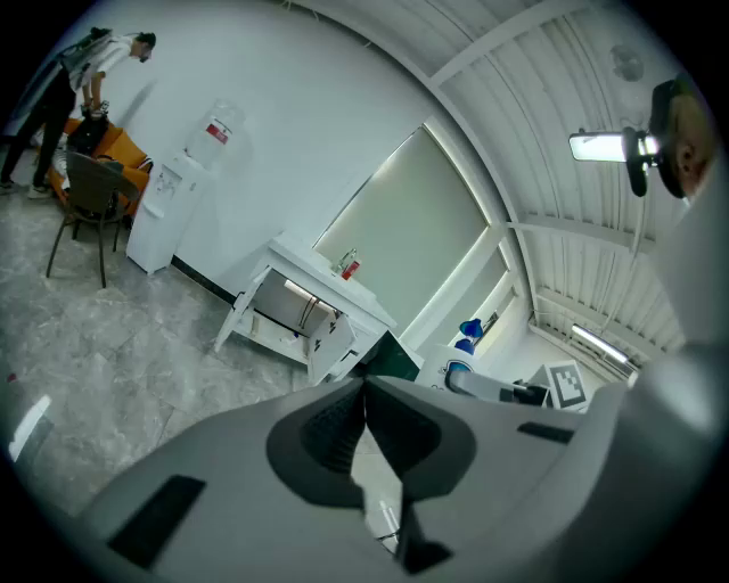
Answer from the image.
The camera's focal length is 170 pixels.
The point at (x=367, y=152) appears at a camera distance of 47.8 in.
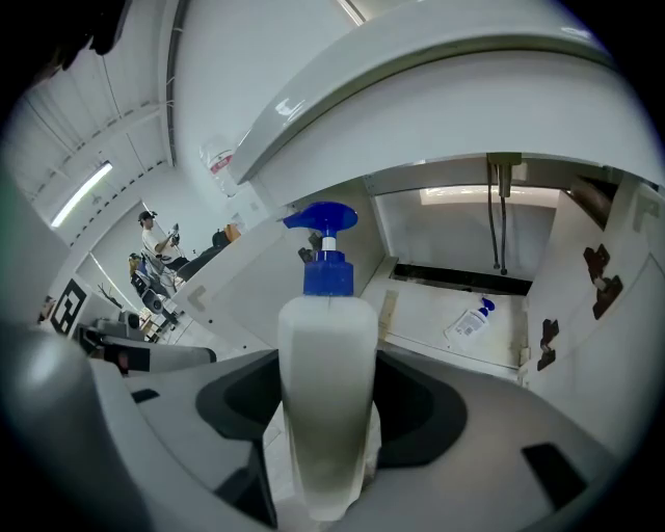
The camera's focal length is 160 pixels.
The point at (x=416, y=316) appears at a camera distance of 18.0 in.
